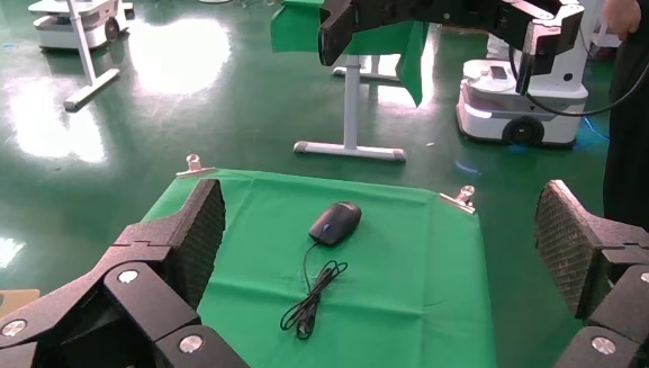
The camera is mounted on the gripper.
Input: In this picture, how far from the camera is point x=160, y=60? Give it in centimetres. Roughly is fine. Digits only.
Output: 356
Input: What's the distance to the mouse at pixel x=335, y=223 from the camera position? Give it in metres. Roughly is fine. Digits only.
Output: 0.84
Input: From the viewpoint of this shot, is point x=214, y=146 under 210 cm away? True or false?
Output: False.
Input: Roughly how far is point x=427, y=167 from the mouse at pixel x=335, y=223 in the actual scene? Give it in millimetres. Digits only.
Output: 1666
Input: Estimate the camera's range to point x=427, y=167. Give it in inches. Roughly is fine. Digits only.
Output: 95
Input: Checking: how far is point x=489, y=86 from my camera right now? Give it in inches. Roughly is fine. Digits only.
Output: 97
